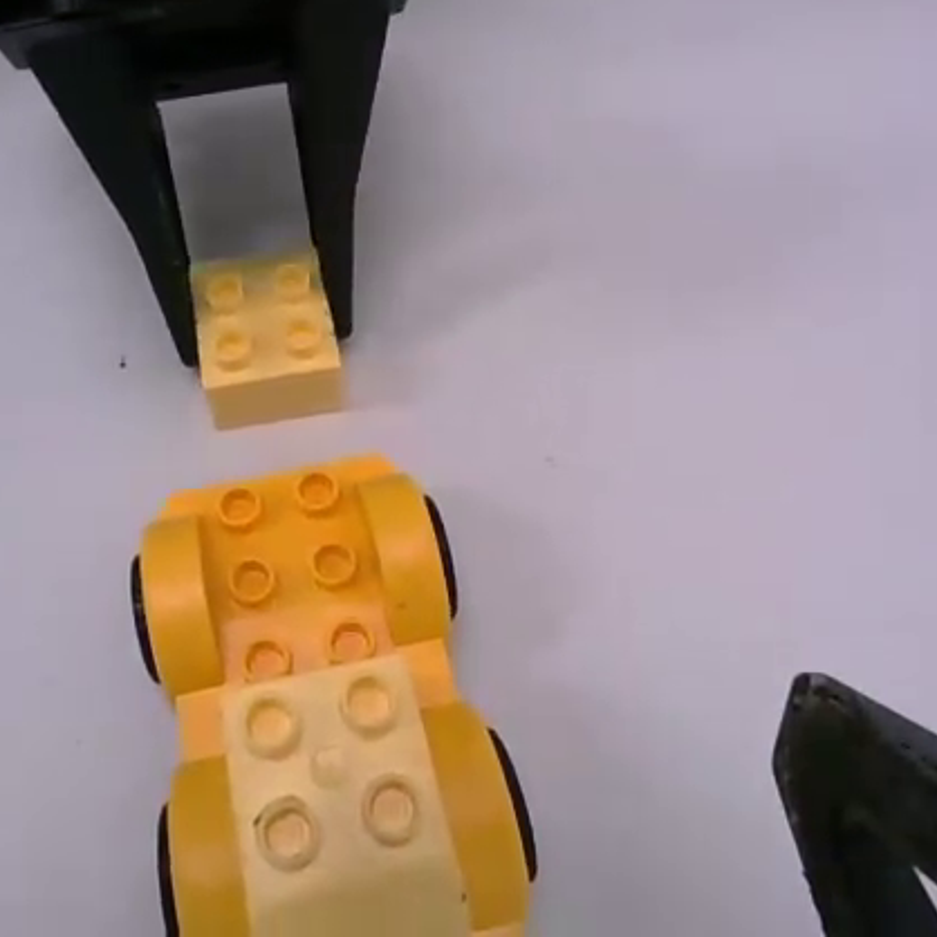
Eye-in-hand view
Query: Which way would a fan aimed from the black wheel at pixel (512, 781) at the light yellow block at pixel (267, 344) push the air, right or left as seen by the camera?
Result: left
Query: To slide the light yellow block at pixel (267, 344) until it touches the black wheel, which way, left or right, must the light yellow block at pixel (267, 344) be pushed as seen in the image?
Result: right
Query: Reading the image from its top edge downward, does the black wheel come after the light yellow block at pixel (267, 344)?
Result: yes
